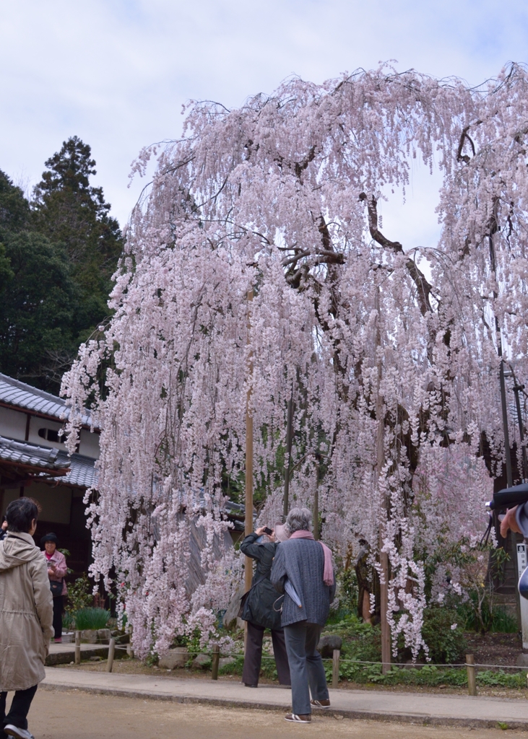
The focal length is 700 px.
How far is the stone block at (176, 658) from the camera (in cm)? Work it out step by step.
Edges: (158, 662), (189, 656)
Physical size ~ 37.5 cm
Size in pixels = sqrt((189 - 158)**2 + (662 - 656)**2) = 32 px
Depth = focal length * physical size / size in pixels = 700 * 37.5 / 32 = 820.3 cm
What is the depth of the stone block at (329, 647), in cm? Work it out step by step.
Edges: (317, 646), (341, 646)
Physical size ~ 28.2 cm
Size in pixels = 341 - 317 = 24 px
Depth = focal length * physical size / size in pixels = 700 * 28.2 / 24 = 822.5 cm
